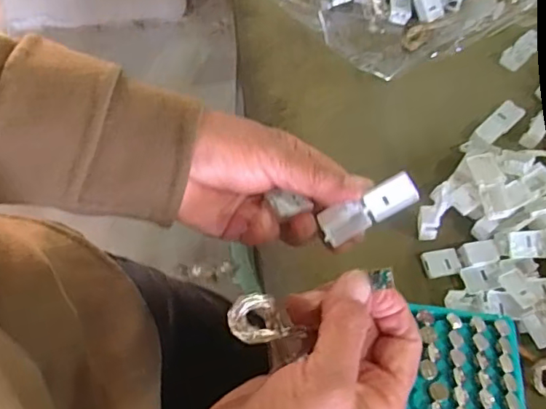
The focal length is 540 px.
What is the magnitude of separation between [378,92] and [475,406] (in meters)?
0.262

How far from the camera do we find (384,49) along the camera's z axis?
492 millimetres

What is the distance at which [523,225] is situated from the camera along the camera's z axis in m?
0.396

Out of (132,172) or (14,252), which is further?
(14,252)

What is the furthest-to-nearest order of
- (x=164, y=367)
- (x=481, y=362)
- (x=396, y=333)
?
(x=164, y=367) → (x=481, y=362) → (x=396, y=333)

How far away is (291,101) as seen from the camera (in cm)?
45.9

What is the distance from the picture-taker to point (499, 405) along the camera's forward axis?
1.073 feet

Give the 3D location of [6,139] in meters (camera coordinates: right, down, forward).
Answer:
(-0.133, -0.033, 0.272)

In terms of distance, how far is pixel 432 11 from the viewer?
0.483 m

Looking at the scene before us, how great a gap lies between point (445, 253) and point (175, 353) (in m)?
0.238

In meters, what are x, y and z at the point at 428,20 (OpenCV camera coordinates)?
(0.139, -0.165, 0.486)

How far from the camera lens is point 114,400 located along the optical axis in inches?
15.81

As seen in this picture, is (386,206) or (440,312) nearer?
(386,206)

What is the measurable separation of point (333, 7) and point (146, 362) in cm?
34.9

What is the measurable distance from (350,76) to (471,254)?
0.183 meters

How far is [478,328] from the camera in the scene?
34.7 centimetres

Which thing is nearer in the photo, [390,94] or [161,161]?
[161,161]

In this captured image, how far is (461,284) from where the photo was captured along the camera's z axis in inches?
15.27

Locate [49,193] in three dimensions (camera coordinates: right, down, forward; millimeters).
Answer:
(-119, -6, 290)

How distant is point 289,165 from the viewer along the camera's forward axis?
29.4 centimetres

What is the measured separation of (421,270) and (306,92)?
17.7cm

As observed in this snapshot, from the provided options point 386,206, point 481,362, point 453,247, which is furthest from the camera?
point 453,247

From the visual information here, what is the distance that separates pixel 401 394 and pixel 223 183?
0.140 m
